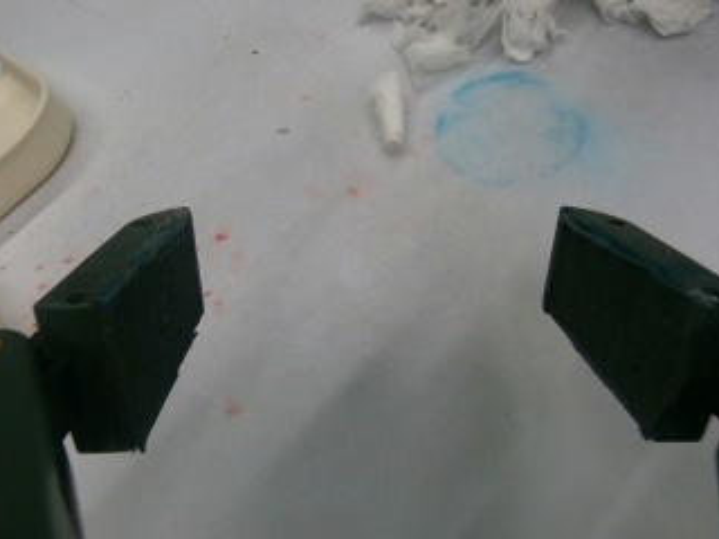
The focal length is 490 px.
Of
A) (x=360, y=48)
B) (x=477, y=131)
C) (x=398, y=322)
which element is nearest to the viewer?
(x=398, y=322)

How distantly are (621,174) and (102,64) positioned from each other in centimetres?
23.4

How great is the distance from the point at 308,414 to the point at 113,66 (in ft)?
0.668

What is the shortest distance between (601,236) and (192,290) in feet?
0.261

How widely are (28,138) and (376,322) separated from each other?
0.156 metres

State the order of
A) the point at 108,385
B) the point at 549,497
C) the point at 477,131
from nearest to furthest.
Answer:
the point at 108,385, the point at 549,497, the point at 477,131

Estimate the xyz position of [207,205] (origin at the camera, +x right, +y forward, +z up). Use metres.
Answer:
(-0.053, 0.168, 0.022)

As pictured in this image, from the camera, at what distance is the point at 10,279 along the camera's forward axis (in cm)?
17.2

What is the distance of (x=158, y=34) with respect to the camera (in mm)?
237

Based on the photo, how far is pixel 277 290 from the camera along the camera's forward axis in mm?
143

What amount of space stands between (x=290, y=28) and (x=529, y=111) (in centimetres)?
11.5

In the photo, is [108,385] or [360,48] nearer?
[108,385]

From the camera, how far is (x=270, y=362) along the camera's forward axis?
0.432 ft

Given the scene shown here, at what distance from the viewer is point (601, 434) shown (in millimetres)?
106

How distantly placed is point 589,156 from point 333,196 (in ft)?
0.253

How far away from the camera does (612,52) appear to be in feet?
0.529

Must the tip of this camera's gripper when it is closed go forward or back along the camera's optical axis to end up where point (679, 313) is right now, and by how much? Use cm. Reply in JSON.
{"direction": "back", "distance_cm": 3.9}

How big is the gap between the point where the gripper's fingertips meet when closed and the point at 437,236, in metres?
0.038

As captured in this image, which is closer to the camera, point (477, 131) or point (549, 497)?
point (549, 497)

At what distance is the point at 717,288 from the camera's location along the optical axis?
0.069m

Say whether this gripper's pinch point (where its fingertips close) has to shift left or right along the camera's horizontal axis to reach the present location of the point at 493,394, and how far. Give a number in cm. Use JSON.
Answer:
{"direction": "right", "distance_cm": 2.9}

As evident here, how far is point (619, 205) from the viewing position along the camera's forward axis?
0.434 ft

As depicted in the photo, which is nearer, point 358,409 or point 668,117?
point 358,409

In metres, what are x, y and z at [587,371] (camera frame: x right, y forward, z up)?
(0.052, 0.113, -0.023)

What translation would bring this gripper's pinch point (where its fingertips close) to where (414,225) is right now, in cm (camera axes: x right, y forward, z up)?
(1.4, 3.6, 0.8)

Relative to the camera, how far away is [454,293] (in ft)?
0.427

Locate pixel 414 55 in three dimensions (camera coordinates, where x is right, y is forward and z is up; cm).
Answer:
(2.1, 18.3, 8.0)
